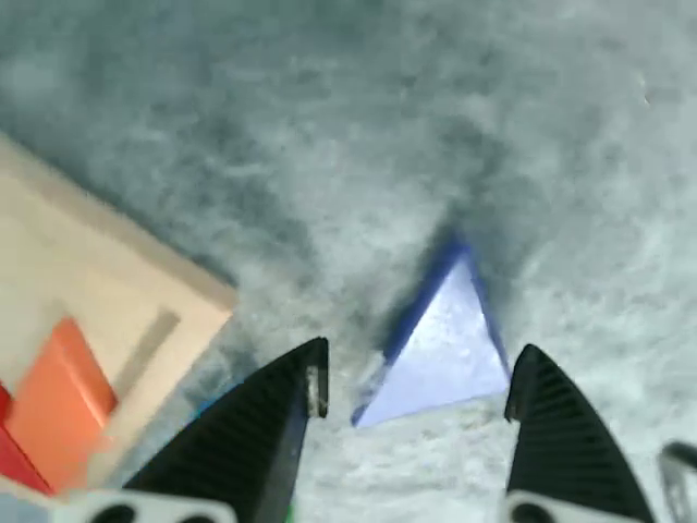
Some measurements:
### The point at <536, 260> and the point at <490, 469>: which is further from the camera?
The point at <490, 469>

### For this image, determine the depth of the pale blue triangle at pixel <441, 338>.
13.2 centimetres

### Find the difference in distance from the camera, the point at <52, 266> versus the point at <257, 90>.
2.4 centimetres

